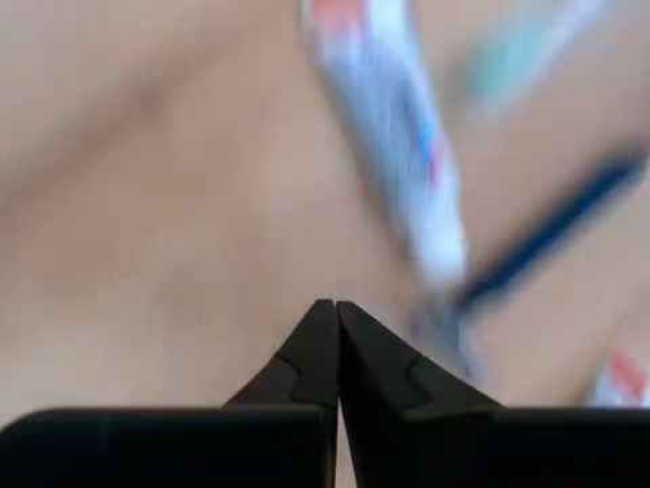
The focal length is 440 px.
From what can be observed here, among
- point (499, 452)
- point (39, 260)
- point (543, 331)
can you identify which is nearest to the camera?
point (499, 452)

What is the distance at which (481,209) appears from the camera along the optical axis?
17.7cm

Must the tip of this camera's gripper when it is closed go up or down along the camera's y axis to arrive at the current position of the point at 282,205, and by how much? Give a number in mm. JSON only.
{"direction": "up", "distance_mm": 34}

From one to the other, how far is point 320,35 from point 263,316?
102 millimetres

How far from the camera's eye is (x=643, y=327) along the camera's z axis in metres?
0.201

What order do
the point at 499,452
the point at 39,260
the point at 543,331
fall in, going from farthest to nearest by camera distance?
the point at 543,331 → the point at 39,260 → the point at 499,452

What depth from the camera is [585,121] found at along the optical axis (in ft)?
0.609

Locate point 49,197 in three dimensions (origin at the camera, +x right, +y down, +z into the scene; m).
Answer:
(-0.091, -0.015, 0.138)

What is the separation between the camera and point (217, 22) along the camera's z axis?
147 millimetres

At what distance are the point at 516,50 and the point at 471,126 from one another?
35 millimetres

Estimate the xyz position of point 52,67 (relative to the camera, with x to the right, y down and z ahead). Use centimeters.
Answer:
(-8.8, -5.7, 13.6)

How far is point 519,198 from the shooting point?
18.1cm

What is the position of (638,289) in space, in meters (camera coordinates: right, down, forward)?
(0.136, 0.020, 0.198)

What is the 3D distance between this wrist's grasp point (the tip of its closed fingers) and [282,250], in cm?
5.5

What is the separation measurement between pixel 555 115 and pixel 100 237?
0.180 meters

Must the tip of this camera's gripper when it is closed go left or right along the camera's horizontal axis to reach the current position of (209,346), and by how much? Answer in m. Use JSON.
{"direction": "left", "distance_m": 0.044}

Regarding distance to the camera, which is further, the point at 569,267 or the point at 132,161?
the point at 569,267

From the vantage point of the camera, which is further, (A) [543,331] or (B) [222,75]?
(A) [543,331]

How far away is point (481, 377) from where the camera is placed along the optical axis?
183 millimetres

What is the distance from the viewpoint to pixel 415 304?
0.567ft

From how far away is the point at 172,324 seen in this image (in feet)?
0.495

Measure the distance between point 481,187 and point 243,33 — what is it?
0.106 metres

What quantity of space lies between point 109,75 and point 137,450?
0.459 feet

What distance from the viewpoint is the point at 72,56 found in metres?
0.137

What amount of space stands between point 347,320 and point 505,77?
133mm

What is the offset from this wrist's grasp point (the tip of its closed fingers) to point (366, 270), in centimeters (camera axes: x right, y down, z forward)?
(1.3, -1.0, 5.7)

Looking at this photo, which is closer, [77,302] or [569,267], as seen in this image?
[77,302]
